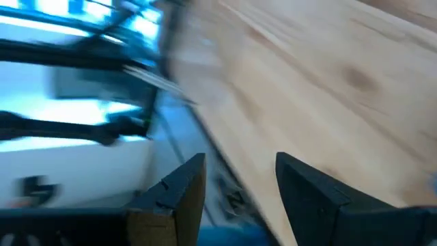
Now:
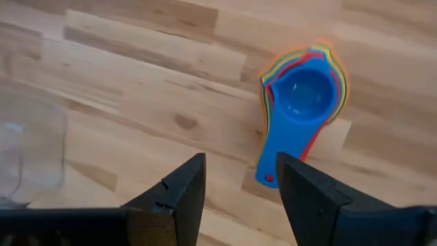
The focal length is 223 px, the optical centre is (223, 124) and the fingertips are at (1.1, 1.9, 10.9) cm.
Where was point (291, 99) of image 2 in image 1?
out of view
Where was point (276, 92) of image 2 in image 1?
out of view
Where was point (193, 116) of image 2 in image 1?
[376, 76]
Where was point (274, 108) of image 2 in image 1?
out of view
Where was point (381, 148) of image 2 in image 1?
out of view
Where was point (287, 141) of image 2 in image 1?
out of view
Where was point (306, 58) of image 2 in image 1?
out of view
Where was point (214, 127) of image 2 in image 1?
[397, 94]
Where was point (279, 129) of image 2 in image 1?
out of view
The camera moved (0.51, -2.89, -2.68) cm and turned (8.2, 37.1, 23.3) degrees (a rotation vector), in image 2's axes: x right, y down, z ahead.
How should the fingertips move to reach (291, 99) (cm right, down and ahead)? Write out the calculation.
Same point in image 1: out of view, so can't triangulate
Estimated depth ≈ 21.4 cm
Right of the camera = (x − centre x) × depth / focal length = (291 − 223) × 21.4 / 223 = 6.5 cm
Down from the camera = (y − centre y) × depth / focal length = (99 − 124) × 21.4 / 223 = -2.4 cm
Offset = (right, down, depth) − fingertips = (6.5, -2.4, 21.4) − (1.1, 1.9, 10.9) = (5.4, -4.3, 10.5) cm
Between the fingers? no
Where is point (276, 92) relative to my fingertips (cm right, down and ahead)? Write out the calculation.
Same point in image 1: out of view, so can't triangulate
Estimated depth ≈ 20.7 cm
Right of the camera = (x − centre x) × depth / focal length = (276 − 223) × 20.7 / 223 = 4.9 cm
Down from the camera = (y − centre y) × depth / focal length = (92 − 124) × 20.7 / 223 = -3.0 cm
Offset = (right, down, depth) − fingertips = (4.9, -3.0, 20.7) − (1.1, 1.9, 10.9) = (3.8, -4.9, 9.8) cm
Between the fingers? no
